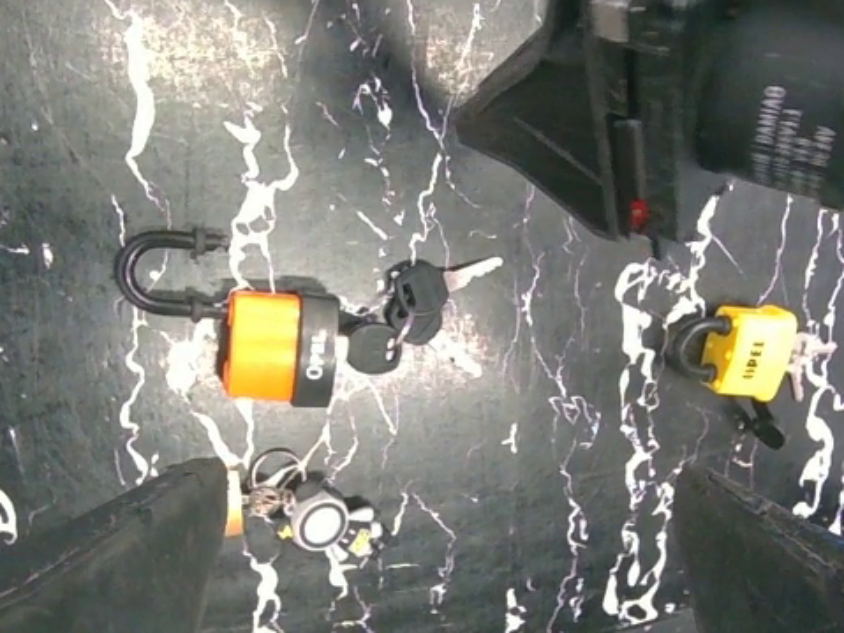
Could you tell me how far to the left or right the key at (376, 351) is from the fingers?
Roughly 32 millimeters left for the key at (376, 351).

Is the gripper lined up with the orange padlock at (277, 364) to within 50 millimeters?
Nope

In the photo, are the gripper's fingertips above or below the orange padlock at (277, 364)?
In the photo, the gripper's fingertips are below the orange padlock at (277, 364).

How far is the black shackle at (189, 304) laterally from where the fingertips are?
Maybe 104 millimeters left.

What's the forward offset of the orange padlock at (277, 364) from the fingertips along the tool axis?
Approximately 117 millimeters.

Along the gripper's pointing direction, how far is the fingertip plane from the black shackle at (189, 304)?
135 millimeters in the pointing direction.

